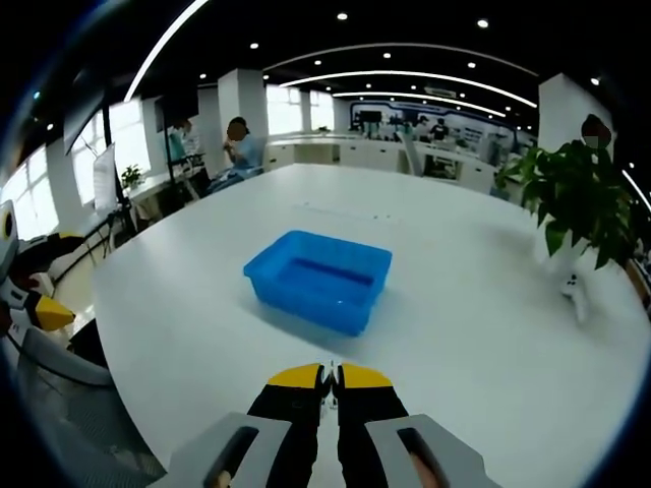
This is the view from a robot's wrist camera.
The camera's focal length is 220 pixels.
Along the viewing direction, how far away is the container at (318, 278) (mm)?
323 mm.
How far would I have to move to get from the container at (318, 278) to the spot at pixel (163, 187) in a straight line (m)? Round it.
2.09 m.
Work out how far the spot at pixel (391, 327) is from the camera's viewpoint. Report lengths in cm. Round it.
25 cm.
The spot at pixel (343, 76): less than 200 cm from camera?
No.
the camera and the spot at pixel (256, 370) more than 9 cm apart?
Yes.
